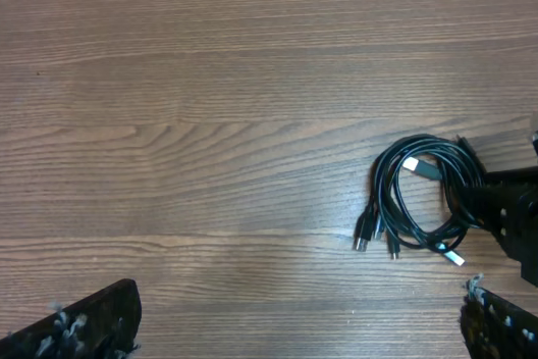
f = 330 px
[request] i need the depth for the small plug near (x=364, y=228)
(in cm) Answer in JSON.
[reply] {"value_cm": 34.5}
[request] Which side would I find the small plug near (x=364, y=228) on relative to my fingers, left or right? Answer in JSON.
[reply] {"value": "right"}
